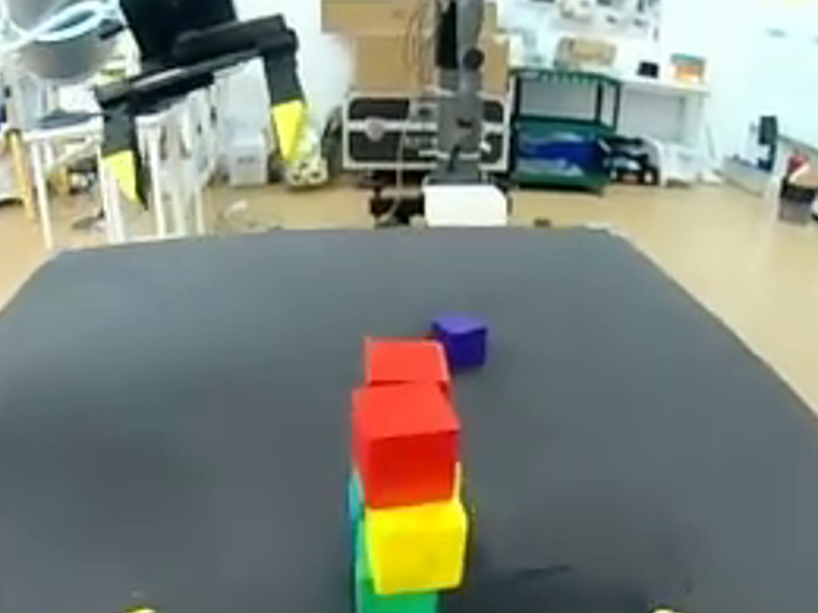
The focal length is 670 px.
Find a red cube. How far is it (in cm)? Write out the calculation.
Location: (404, 425)
Opposite edges: (405, 385), (405, 504)
Size in pixels = 504 - 385 = 119 px
Physical size ≈ 4.0 cm
Distance = focal length × physical size / size in pixels = 670 × 4.0 / 119 = 22.5 cm
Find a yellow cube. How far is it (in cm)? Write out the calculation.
Location: (413, 539)
Opposite edges: (366, 556), (468, 536)
Size in pixels = √((468 - 366)² + (556 - 536)²) = 104 px
Physical size ≈ 3.4 cm
Distance = focal length × physical size / size in pixels = 670 × 3.4 / 104 = 21.9 cm
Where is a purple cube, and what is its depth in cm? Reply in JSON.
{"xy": [460, 334], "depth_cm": 46.6}
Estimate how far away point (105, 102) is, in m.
0.36
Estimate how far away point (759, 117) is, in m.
4.41
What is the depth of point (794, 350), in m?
2.25
